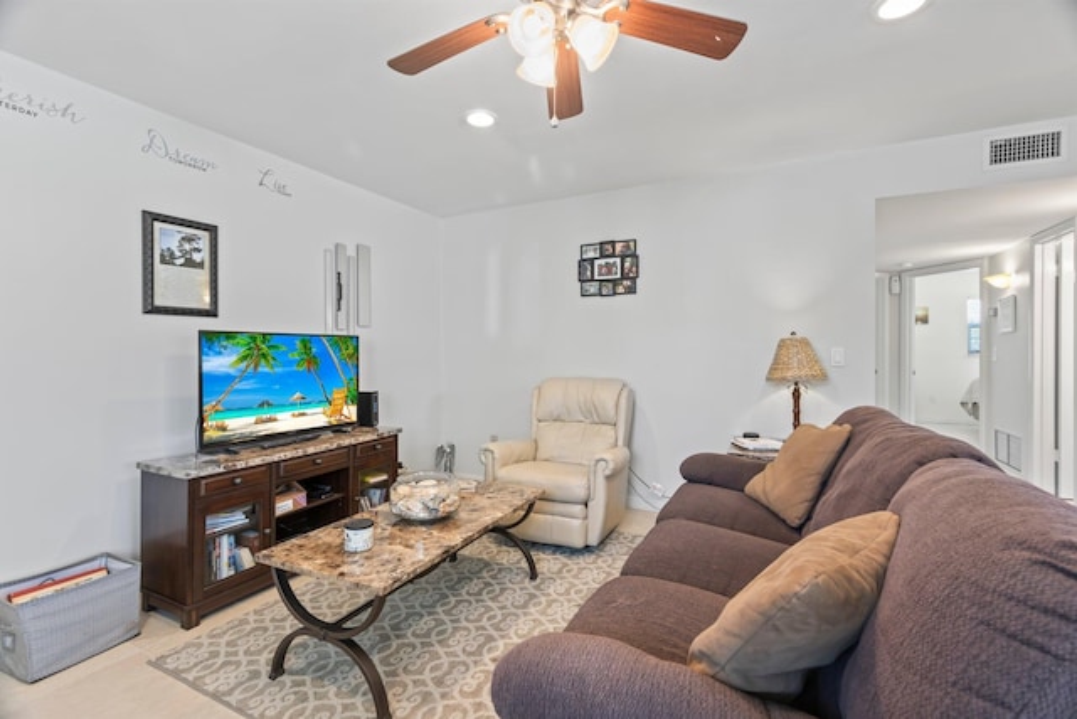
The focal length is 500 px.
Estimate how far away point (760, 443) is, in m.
2.948
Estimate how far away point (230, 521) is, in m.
2.320
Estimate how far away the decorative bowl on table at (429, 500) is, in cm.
214.1
